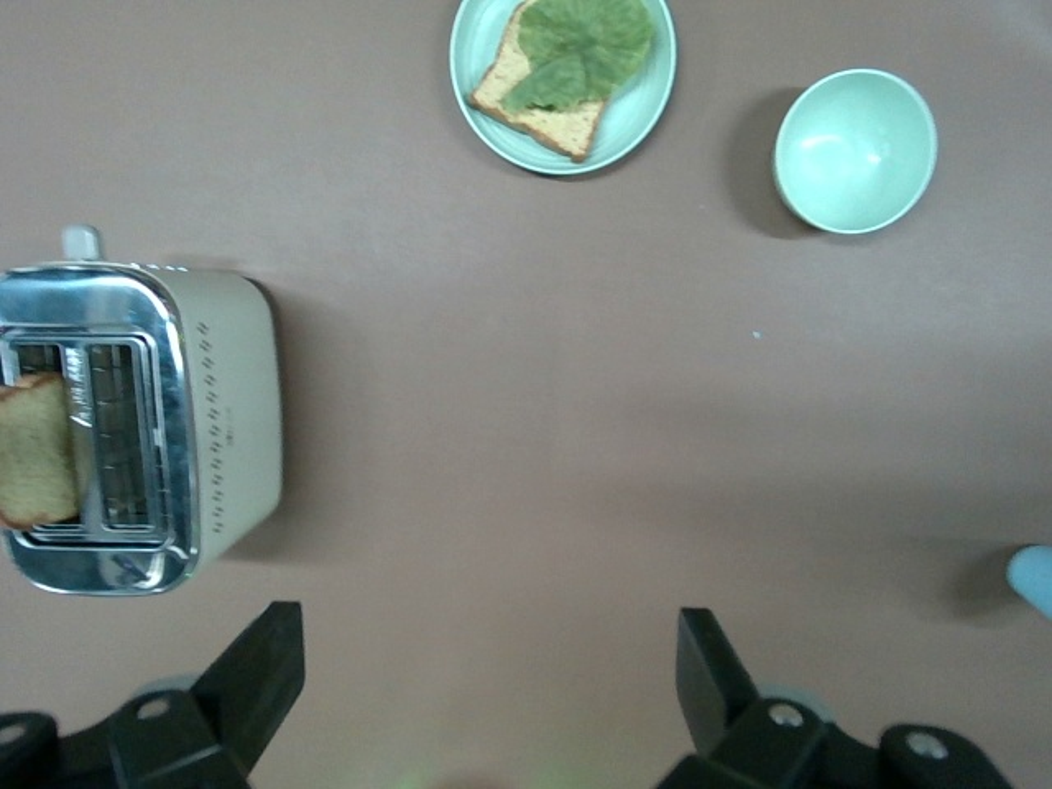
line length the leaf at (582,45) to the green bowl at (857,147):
26.5 centimetres.
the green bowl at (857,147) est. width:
13.6 centimetres.
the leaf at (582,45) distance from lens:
54.9 centimetres.
